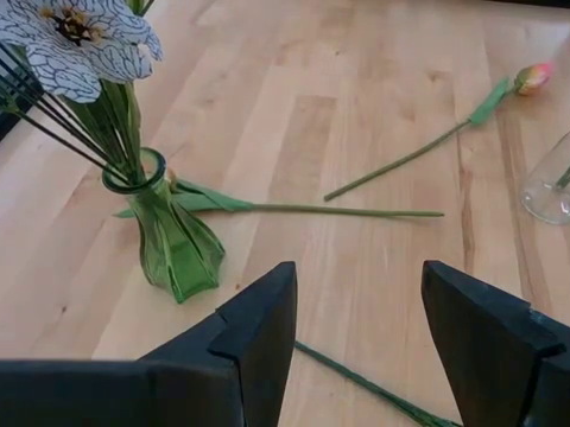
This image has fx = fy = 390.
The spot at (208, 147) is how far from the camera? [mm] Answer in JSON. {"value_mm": 422}
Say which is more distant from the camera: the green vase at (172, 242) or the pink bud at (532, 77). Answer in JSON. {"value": "pink bud"}
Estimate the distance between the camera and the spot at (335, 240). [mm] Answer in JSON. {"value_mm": 344}
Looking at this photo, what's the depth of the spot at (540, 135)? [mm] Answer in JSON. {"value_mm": 411}
